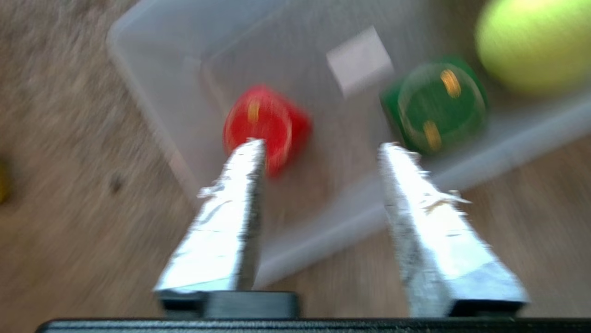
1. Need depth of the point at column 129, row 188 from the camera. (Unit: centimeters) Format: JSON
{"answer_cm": 28.7}
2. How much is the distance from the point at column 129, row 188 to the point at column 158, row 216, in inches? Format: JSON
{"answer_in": 1.6}
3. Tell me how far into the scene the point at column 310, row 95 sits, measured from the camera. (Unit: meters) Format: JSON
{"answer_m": 0.245}
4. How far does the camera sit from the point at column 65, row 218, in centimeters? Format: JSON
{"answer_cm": 30.6}
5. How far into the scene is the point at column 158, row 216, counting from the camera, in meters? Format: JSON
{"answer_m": 0.281}
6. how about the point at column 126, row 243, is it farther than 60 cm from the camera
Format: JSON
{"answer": false}
